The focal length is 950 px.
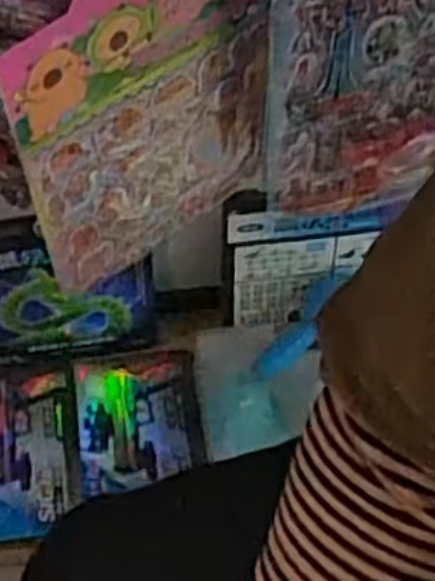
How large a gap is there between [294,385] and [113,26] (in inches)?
19.29

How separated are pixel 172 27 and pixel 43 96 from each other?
0.292ft

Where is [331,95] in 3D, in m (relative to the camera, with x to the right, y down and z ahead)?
(0.073, -0.125, 0.609)

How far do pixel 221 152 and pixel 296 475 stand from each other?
0.975 feet

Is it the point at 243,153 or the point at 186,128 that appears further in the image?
the point at 243,153

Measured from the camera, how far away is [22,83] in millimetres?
492

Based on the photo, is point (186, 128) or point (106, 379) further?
point (106, 379)

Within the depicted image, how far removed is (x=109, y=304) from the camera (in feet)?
3.101

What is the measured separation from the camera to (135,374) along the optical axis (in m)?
0.990

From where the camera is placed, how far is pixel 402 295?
0.376m

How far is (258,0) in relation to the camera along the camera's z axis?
577mm

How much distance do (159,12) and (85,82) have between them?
0.058 meters

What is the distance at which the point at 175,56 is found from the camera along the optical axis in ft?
1.845

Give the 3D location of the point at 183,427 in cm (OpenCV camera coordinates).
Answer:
(-3.4, 13.4, 96.4)

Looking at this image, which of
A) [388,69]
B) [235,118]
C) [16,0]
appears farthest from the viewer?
[235,118]

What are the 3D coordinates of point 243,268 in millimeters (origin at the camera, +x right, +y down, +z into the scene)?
(25, -22, 922)

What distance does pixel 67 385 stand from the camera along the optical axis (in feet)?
3.207

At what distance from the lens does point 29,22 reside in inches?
20.66

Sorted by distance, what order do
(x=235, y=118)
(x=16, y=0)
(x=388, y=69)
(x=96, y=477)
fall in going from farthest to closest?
1. (x=96, y=477)
2. (x=235, y=118)
3. (x=388, y=69)
4. (x=16, y=0)

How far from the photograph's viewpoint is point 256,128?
69.2 cm

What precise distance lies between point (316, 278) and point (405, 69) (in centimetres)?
37.4

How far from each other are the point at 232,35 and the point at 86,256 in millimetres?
185

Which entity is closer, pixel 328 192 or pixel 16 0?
pixel 16 0
